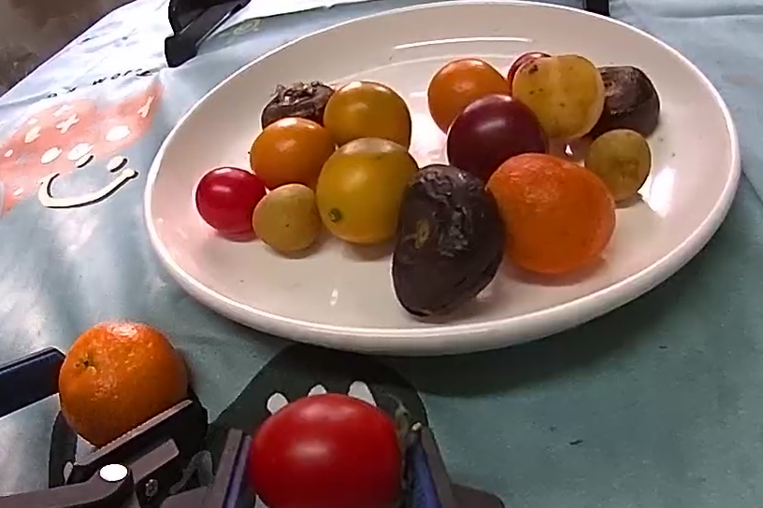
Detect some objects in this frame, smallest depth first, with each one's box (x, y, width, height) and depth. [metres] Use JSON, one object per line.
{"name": "dark wrinkled avocado", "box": [392, 165, 112, 152], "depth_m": 0.166}
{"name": "orange tomato", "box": [487, 154, 129, 121], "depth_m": 0.167}
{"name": "yellow tomato", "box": [316, 137, 102, 108], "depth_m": 0.197}
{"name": "yellow tomato", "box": [511, 55, 94, 88], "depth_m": 0.203}
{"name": "white oval plate", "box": [144, 0, 597, 355], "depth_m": 0.208}
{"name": "dark wrinkled avocado", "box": [589, 66, 71, 73], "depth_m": 0.215}
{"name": "orange tomato", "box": [250, 118, 86, 72], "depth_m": 0.233}
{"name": "orange tomato", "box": [427, 58, 84, 73], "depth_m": 0.233}
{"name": "yellow tomato", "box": [324, 80, 87, 68], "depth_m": 0.236}
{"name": "dark wrinkled avocado", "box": [261, 81, 73, 46], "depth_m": 0.269}

